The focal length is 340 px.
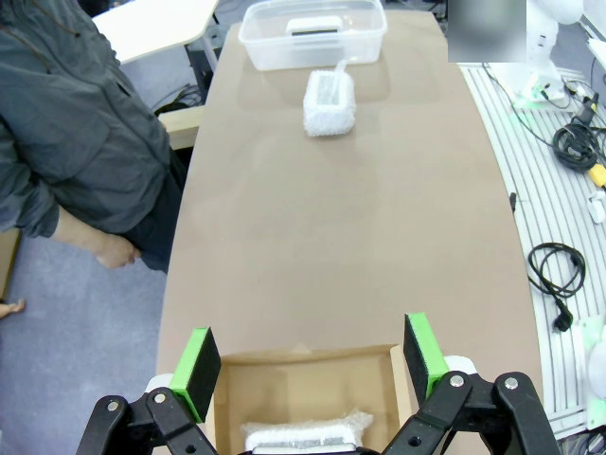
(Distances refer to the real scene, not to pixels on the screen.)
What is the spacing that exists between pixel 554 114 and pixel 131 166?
1113mm

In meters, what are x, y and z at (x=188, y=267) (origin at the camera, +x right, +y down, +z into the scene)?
(-0.197, 0.059, 0.557)

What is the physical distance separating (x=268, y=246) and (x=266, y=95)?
365mm

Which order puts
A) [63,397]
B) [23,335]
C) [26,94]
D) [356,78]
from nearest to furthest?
[26,94] < [356,78] < [63,397] < [23,335]

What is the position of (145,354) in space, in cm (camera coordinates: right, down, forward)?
(-75.2, 57.1, 142.4)

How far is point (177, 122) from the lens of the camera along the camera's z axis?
168.1 centimetres

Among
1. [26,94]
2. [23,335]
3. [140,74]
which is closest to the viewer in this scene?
[26,94]

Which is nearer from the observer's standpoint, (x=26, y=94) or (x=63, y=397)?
(x=26, y=94)

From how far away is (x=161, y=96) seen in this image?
2.176 meters

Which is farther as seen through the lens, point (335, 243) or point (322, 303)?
point (335, 243)

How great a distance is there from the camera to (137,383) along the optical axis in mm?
1366

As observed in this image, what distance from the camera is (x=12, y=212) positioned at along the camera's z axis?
46.5 cm

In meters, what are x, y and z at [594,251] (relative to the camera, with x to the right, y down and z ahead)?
(0.669, 0.044, 0.597)

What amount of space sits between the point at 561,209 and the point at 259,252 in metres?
0.691

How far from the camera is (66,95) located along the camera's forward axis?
0.475 m

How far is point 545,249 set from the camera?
616 mm

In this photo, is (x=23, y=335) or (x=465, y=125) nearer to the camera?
(x=465, y=125)

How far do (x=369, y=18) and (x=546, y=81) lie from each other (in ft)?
1.745

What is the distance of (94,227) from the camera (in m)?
0.670

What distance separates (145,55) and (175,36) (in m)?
0.115

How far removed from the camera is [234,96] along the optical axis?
2.392 feet

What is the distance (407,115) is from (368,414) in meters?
0.547

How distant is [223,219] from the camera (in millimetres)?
589
